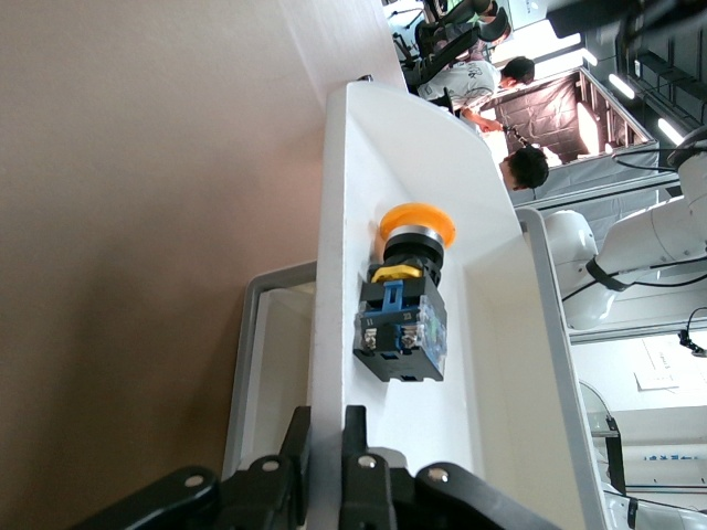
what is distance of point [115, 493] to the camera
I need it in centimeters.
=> Its depth is about 27.7 cm.
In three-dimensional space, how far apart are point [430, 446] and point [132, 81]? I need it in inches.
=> Estimated: 14.2 in.
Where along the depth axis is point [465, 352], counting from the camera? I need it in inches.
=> About 12.7 in.
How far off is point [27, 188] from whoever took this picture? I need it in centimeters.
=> The camera is 26.2 cm from point [27, 188].
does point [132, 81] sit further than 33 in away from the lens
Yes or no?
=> no
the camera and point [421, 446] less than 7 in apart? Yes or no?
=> no
